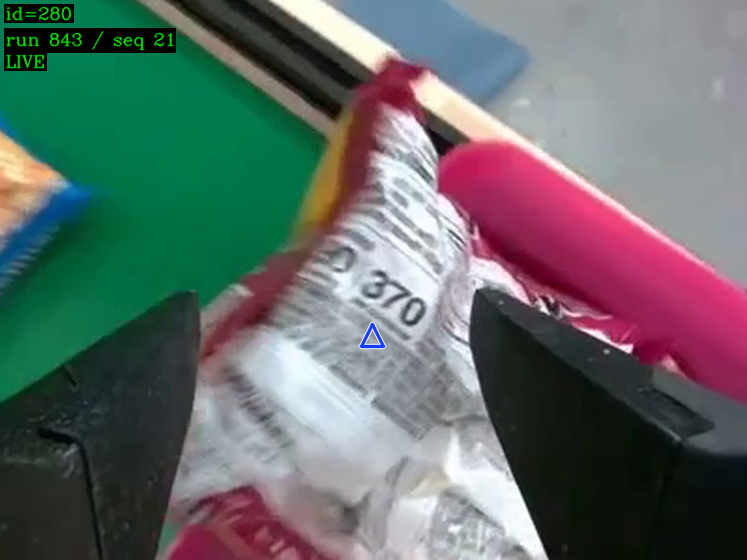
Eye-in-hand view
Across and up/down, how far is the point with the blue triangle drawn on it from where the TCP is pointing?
0.4 cm right, then 0.5 cm down.

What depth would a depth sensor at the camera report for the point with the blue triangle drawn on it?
11.3 cm.

